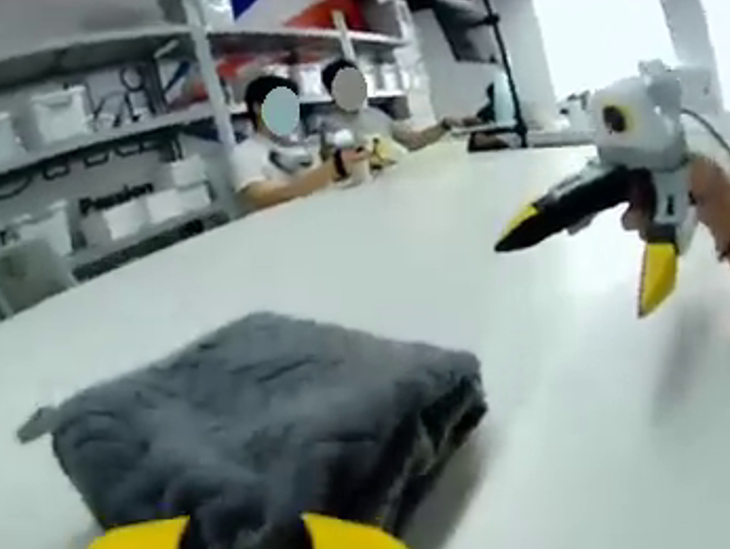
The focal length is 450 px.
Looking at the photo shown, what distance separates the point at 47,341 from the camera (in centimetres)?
53.1

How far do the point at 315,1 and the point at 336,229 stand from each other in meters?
4.541

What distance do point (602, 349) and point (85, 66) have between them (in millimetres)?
2960

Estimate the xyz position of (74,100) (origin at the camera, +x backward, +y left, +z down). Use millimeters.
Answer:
(-1627, 1295, -868)

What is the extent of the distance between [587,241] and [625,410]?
13.72 inches

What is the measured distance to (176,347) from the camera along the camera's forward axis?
0.434 metres

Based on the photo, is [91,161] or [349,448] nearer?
[349,448]

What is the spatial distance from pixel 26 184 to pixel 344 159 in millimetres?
1913

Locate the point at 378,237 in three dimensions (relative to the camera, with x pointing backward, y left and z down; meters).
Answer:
(-0.722, -0.023, -0.060)

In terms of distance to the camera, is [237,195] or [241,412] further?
[237,195]

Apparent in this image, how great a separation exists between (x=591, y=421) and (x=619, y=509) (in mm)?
70

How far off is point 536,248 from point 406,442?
43.3cm

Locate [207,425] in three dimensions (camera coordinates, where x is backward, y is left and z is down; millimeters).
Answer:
(-187, 71, 70)

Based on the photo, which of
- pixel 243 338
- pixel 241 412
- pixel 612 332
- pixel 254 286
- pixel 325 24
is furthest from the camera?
pixel 325 24

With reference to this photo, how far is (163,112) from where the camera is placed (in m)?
2.712

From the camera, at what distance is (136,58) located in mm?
2433

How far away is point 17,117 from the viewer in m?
1.576

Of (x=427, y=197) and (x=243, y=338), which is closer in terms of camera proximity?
(x=243, y=338)

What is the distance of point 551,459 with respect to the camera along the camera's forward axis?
0.213m

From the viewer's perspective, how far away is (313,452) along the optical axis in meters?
0.157

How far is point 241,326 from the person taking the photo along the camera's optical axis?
27.4cm

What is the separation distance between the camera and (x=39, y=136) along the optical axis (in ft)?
4.996

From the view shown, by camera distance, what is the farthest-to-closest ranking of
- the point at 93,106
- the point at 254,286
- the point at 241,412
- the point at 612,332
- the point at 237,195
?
the point at 93,106 → the point at 237,195 → the point at 254,286 → the point at 612,332 → the point at 241,412
